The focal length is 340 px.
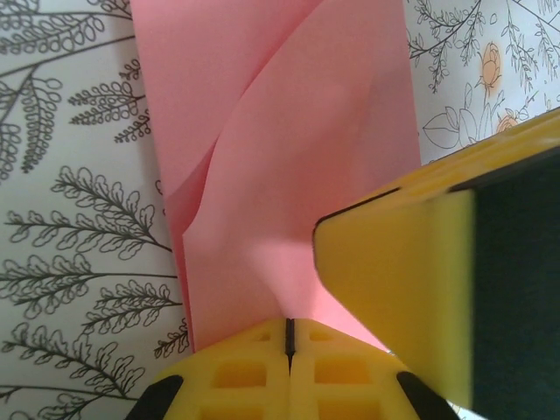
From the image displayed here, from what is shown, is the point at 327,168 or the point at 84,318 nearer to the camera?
the point at 84,318

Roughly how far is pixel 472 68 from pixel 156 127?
0.136 metres

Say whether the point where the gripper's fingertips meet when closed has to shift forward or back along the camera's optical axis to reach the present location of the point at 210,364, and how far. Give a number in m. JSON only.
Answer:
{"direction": "back", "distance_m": 0.026}

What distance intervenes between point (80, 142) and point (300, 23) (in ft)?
0.203

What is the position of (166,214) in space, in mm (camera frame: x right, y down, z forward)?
(-26, 1, 75)

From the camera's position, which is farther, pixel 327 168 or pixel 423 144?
pixel 423 144

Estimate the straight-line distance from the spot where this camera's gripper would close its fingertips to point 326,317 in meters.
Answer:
0.015

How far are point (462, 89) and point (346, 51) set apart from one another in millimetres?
69

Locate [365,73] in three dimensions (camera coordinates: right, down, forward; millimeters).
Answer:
(26, -42, 106)

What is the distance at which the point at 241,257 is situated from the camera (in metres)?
0.084

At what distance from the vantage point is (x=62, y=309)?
0.212ft

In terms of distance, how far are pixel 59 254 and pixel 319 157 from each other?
6.6cm

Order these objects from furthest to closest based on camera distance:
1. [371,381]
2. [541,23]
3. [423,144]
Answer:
[541,23] → [423,144] → [371,381]

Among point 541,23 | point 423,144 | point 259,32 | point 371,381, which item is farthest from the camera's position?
point 541,23

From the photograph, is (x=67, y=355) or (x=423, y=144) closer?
(x=67, y=355)

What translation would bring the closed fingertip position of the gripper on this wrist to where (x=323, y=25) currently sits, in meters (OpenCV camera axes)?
(0.009, -0.086, 0.000)

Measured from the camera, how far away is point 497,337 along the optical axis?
0.156 ft

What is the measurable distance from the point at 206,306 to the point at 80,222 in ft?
0.108

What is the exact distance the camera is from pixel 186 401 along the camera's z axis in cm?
5.6

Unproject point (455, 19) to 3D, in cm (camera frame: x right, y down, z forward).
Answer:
(6.8, -7.6, 13.3)

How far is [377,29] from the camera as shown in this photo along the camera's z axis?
10.7 centimetres

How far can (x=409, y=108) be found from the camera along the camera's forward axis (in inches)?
4.73

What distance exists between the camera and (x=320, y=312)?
0.101m

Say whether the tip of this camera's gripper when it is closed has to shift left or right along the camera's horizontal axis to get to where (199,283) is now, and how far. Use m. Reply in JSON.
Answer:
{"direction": "left", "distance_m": 0.021}

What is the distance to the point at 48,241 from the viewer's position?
6.2 centimetres

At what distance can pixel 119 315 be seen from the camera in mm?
71
